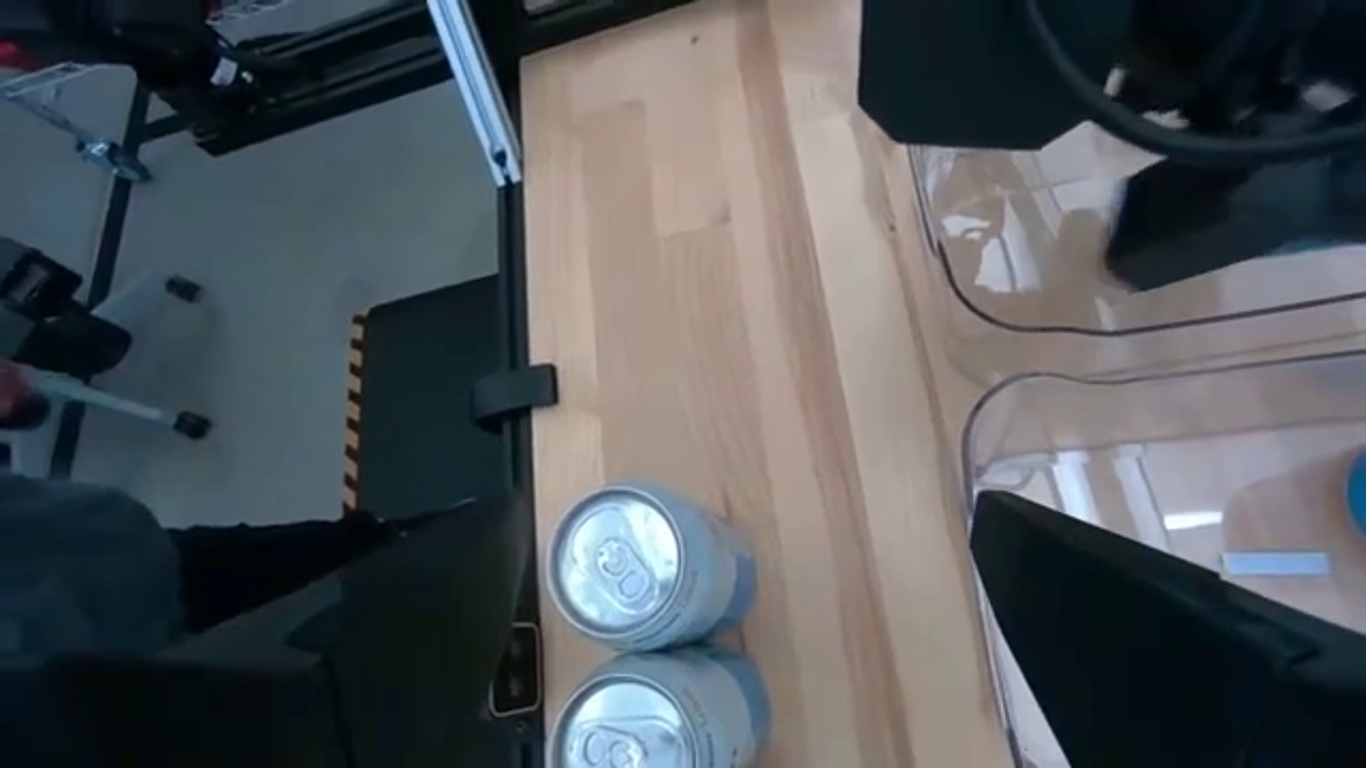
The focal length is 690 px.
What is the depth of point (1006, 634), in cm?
9.7
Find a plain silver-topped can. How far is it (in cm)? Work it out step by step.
Location: (652, 564)
Endpoints: (609, 644), (691, 502)
Size in pixels = sqrt((691 - 609)^2 + (644 - 502)^2) = 164 px
Actual size: about 6.0 cm
Depth = focal length * actual size / size in pixels = 690 * 6.0 / 164 = 25.2 cm
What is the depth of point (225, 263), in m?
1.798
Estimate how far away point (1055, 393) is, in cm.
34.5
